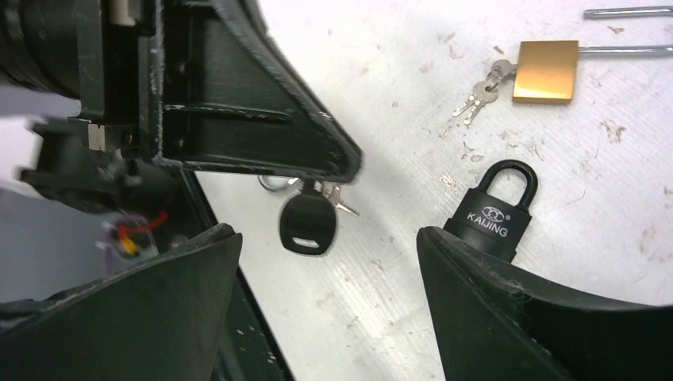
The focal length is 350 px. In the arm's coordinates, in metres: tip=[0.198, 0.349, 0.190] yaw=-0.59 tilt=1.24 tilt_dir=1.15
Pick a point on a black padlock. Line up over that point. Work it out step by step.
Black padlock: pixel (492, 214)
Going straight down, the gripper lands at: (330, 233)
Gap right in the picture ≈ 0.068 m
Gap up in the picture ≈ 0.038 m
Picture right, in the arm's axes = (cos(yaw), sin(yaw)) = (cos(-0.59), sin(-0.59)) = (0.831, -0.556)
Picture up, in the arm's axes = (-sin(yaw), cos(yaw)) = (0.556, 0.831)
Move = gap right · picture right + gap up · picture up = 0.068 · (0.831, -0.556) + 0.038 · (0.556, 0.831) = (0.078, -0.006) m
New position = tip + move = (0.198, 0.349) + (0.078, -0.006) = (0.276, 0.343) m
Distance to move = √(0.078² + (-0.006)²) = 0.078 m
Lined up already (within 0.02 m)? 0.078 ≥ 0.02, so no
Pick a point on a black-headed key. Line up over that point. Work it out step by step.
Black-headed key: pixel (305, 226)
Going straight down, the gripper lands at: (330, 233)
Gap right in the picture ≈ -0.010 m
Gap up in the picture ≈ 0.003 m
Picture right, in the arm's axes = (cos(yaw), sin(yaw)) = (cos(-0.59), sin(-0.59)) = (0.831, -0.556)
Picture up, in the arm's axes = (-sin(yaw), cos(yaw)) = (0.556, 0.831)
Move = gap right · picture right + gap up · picture up = -0.010 · (0.831, -0.556) + 0.003 · (0.556, 0.831) = (-0.007, 0.008) m
New position = tip + move = (0.198, 0.349) + (-0.007, 0.008) = (0.191, 0.357) m
Distance to move = √((-0.007)² + 0.008²) = 0.011 m
Lined up already (within 0.02 m)? 0.011 < 0.02, so yes
